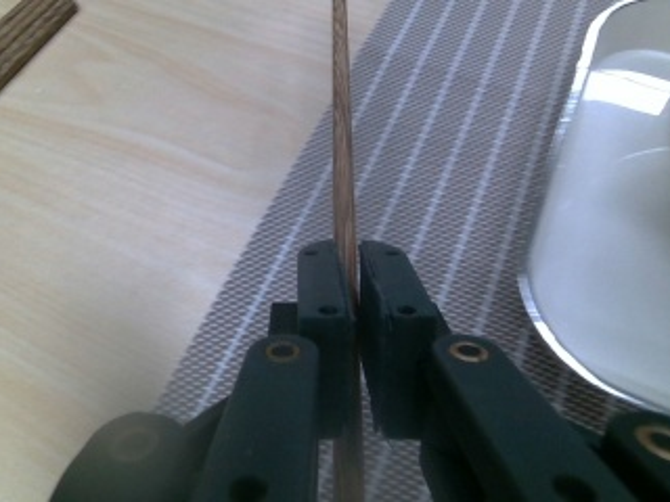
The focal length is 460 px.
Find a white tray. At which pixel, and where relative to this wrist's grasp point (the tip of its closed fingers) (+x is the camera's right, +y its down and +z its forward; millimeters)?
(606, 304), offset (78, 9, 25)

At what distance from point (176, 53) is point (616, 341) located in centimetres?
19.1

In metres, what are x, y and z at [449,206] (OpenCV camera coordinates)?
(0.038, -0.015, 0.154)

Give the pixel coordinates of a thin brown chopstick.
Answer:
(342,126)

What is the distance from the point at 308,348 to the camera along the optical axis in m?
0.071

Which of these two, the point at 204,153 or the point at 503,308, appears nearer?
the point at 503,308

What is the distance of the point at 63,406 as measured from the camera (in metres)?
0.127

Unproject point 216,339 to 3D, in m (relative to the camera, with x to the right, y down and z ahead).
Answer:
(-0.035, 0.027, 0.134)

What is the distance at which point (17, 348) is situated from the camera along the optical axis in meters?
0.134

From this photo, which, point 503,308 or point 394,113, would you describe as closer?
point 503,308

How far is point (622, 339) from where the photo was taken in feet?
0.438

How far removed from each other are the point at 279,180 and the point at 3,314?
0.100 meters

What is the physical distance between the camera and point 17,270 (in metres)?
0.145

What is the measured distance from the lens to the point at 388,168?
0.527 ft

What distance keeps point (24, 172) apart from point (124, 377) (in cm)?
9.2

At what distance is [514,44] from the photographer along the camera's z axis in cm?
18.7

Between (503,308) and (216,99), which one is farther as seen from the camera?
(216,99)

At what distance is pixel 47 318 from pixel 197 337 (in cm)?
5.0

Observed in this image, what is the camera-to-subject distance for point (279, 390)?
0.202 ft

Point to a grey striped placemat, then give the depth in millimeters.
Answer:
[449, 147], 164 millimeters
